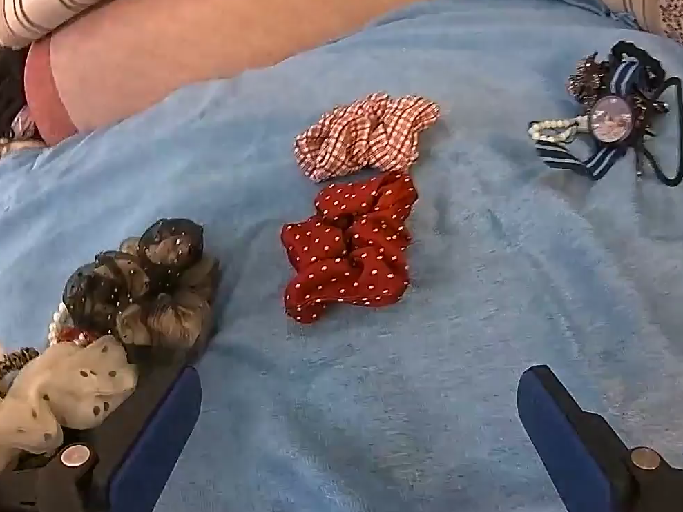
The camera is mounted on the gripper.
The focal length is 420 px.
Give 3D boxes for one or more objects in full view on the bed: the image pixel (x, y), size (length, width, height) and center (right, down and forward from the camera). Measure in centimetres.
1. red polka dot scrunchie: [352, 250], [7.9, 6.5, 2.7], [0.5, -0.4, 22.3] cm

